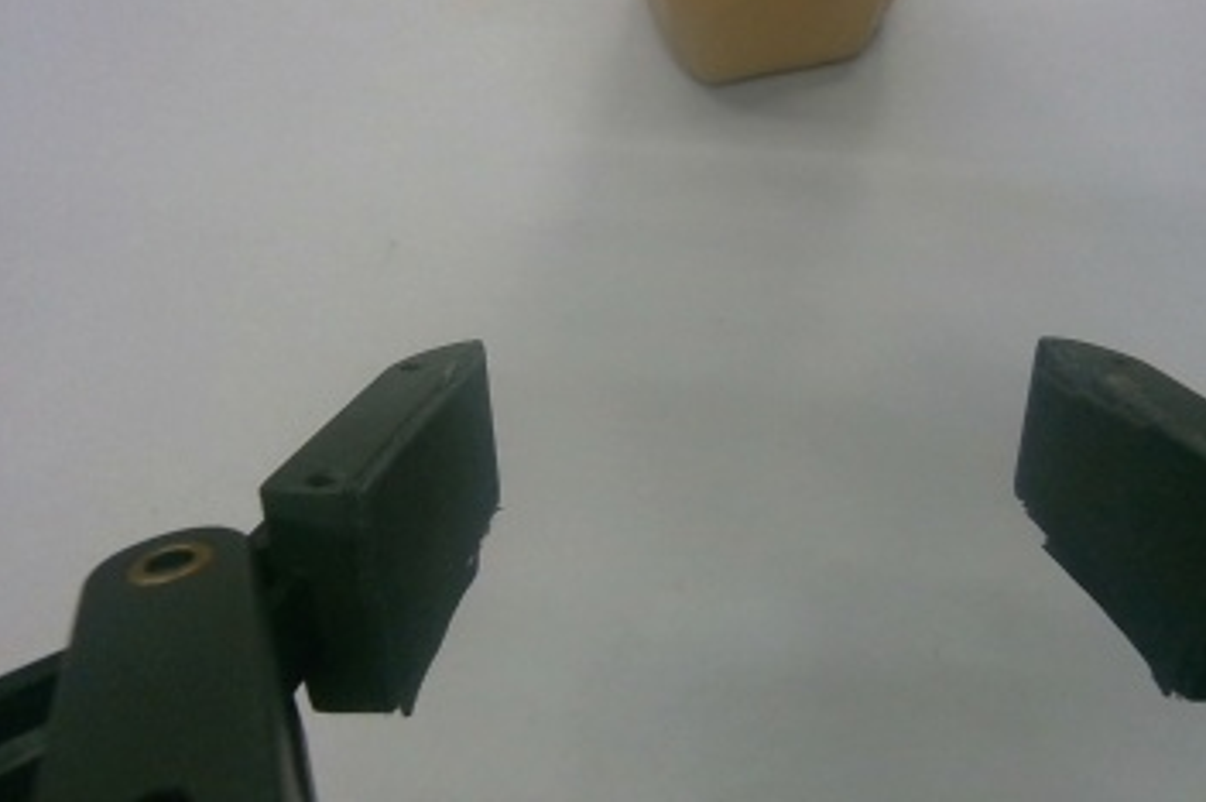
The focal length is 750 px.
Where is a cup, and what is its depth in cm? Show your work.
Location: (769, 25)
Opposite edges: (659, 32), (875, 32)
Span in pixels = 875 - 659 = 216 px
Real span ≈ 5.7 cm
Depth = focal length × real span / span in pixels = 750 × 5.7 / 216 = 19.8 cm
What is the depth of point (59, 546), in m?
0.166
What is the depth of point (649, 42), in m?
0.216
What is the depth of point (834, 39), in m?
0.193
